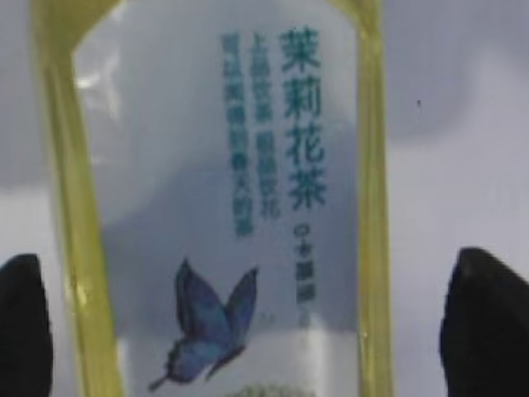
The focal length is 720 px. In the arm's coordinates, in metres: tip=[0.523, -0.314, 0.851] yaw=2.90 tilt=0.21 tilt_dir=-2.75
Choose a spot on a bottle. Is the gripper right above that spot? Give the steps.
Bottle: pixel (218, 163)
Going straight down, the gripper lands at: (245, 272)
Gap right in the picture ≈ -0.005 m
Gap up in the picture ≈ 0.021 m
Picture right, in the arm's axes = (cos(yaw), sin(yaw)) = (cos(2.90), sin(2.90)) = (-0.971, 0.239)
Picture up, in the arm's axes = (-sin(yaw), cos(yaw)) = (-0.239, -0.971)
Move = gap right × picture right + gap up × picture up = -0.005 × (-0.971, 0.239) + 0.021 × (-0.239, -0.971) = (0.000, -0.022) m
Target = tip + move = (0.523, -0.314) + (0.000, -0.022) = (0.523, -0.336) m
Distance to move = √(0.000² + (-0.022)²) = 0.022 m
Lined up (within 0.02 m)? 0.022 ≥ 0.02, so no
